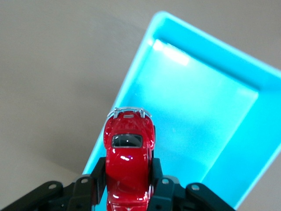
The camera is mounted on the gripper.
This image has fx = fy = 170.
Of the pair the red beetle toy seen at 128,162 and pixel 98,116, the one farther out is pixel 98,116.
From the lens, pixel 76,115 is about 0.352 m away.
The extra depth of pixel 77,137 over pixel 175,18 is 0.159 m.
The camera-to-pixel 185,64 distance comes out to 0.322 m.
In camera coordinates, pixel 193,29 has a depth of 0.205 m.
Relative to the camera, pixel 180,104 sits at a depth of 0.338 m.
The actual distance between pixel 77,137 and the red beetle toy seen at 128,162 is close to 0.264 m.
